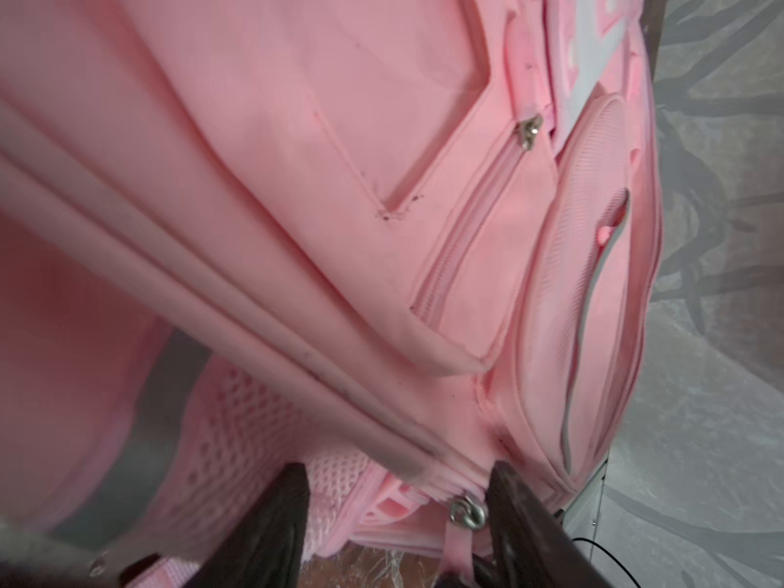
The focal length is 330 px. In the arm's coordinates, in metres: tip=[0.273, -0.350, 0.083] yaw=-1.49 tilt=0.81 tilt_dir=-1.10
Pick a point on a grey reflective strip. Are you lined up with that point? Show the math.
Grey reflective strip: pixel (613, 239)
Spot straight below the gripper: (360, 450)
Gap right in the picture ≈ 0.187 m
Gap up in the picture ≈ 0.057 m
Picture right, in the arm's axes = (cos(yaw), sin(yaw)) = (cos(-1.49), sin(-1.49)) = (0.081, -0.997)
Picture up, in the arm's axes = (-sin(yaw), cos(yaw)) = (0.997, 0.081)
Move = gap right × picture right + gap up × picture up = 0.187 × (0.081, -0.997) + 0.057 × (0.997, 0.081) = (0.072, -0.182) m
Goal = tip + move = (0.273, -0.350) + (0.072, -0.182) = (0.345, -0.532) m
Distance to move = √(0.072² + (-0.182)²) = 0.196 m
Lined up (within 0.02 m)? 0.196 ≥ 0.02, so no
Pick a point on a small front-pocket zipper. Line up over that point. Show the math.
Small front-pocket zipper: pixel (433, 292)
Spot straight below the gripper: (360, 450)
Gap right in the picture ≈ 0.016 m
Gap up in the picture ≈ 0.049 m
Picture right, in the arm's axes = (cos(yaw), sin(yaw)) = (cos(-1.49), sin(-1.49)) = (0.081, -0.997)
Picture up, in the arm's axes = (-sin(yaw), cos(yaw)) = (0.997, 0.081)
Move = gap right × picture right + gap up × picture up = 0.016 × (0.081, -0.997) + 0.049 × (0.997, 0.081) = (0.050, -0.012) m
Goal = tip + move = (0.273, -0.350) + (0.050, -0.012) = (0.323, -0.362) m
Distance to move = √(0.050² + (-0.012)²) = 0.051 m
Already lined up (within 0.02 m)? 0.051 ≥ 0.02, so no
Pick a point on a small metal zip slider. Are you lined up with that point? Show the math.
Small metal zip slider: pixel (528, 127)
Spot straight below the gripper: (360, 450)
Gap right in the picture ≈ 0.072 m
Gap up in the picture ≈ 0.101 m
Picture right, in the arm's axes = (cos(yaw), sin(yaw)) = (cos(-1.49), sin(-1.49)) = (0.081, -0.997)
Picture up, in the arm's axes = (-sin(yaw), cos(yaw)) = (0.997, 0.081)
Move = gap right × picture right + gap up × picture up = 0.072 × (0.081, -0.997) + 0.101 × (0.997, 0.081) = (0.107, -0.064) m
Goal = tip + move = (0.273, -0.350) + (0.107, -0.064) = (0.380, -0.414) m
Distance to move = √(0.107² + (-0.064)²) = 0.125 m
Lined up (within 0.02 m)? 0.125 ≥ 0.02, so no
